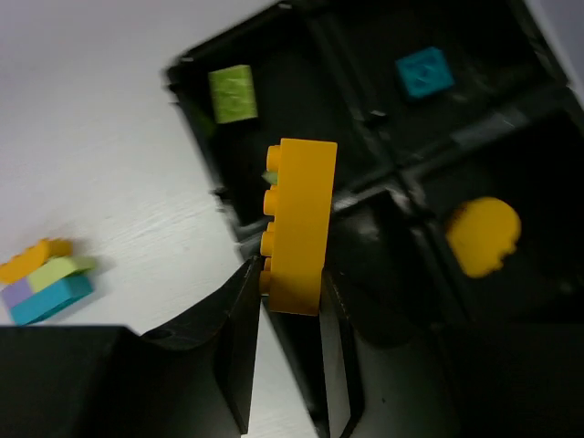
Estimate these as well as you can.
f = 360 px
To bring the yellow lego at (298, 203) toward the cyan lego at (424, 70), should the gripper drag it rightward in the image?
yes
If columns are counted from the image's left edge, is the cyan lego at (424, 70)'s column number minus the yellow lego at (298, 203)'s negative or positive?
positive
